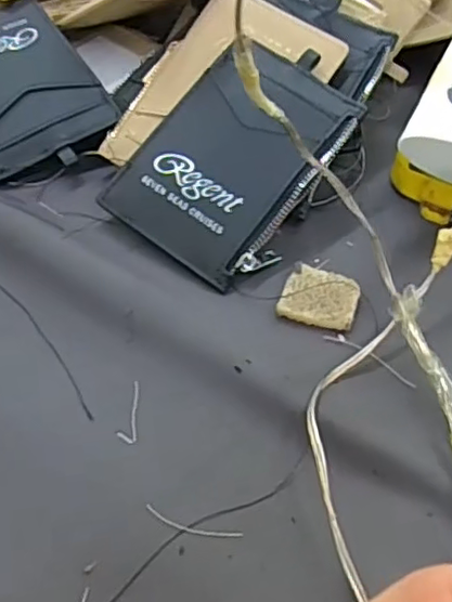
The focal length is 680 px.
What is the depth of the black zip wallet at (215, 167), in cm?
30.8
